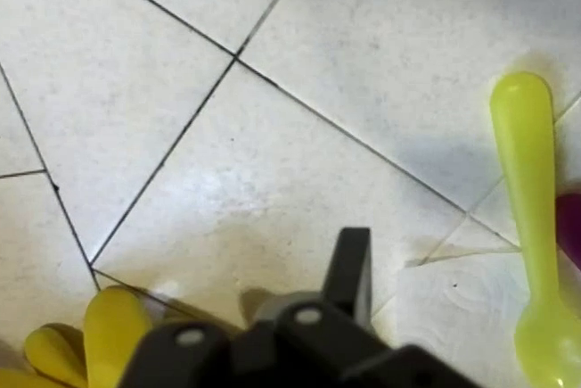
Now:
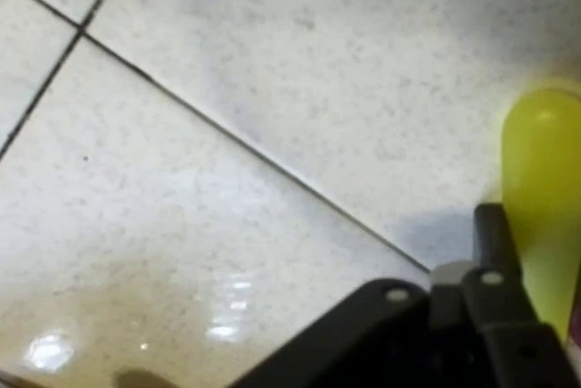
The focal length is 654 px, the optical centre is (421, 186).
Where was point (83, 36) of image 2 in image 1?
[236, 61]
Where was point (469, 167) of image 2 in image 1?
[477, 132]
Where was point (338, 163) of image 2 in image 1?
[394, 133]
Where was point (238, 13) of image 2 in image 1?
[333, 42]
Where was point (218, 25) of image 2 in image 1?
[321, 49]
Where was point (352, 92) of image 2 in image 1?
[403, 86]
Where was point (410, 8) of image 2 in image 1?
[438, 32]
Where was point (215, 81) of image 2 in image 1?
[317, 85]
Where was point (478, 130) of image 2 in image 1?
[483, 106]
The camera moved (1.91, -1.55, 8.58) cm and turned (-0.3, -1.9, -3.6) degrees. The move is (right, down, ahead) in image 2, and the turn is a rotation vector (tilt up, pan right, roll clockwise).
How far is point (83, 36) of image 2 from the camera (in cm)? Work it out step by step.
Match in image 1: (236, 61)
Lens distortion: small
Without the rotation = (236, 61) rotated by (0.3, 1.9, 3.6) degrees = (267, 48)
Parallax in x = 267 - 83 = 184 px
Pixels from centre = 267 - 421 = -154 px
Depth = (focal length · move right - pixels from centre · move ahead) / parallax = (654 · 1.91 - (-154) · 8.58) / 184 = (1249.14 - (-1321.32)) / 184 = 2570.46 / 184 = 14.0 cm
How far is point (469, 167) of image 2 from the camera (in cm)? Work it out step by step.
Match in image 1: (477, 132)
Lens distortion: small
Without the rotation = (477, 132) rotated by (0.3, 1.9, 3.6) degrees = (502, 133)
Parallax in y = 133 - 167 = -34 px
Pixels from centre = 133 - 186 = -53 px
Depth = (focal length · move down - pixels from centre · move ahead) / parallax = (654 · (-1.55) - (-53) · 8.58) / (-34) = (-1013.7 - (-454.74)) / (-34) = -558.96 / (-34) = 16.4 cm
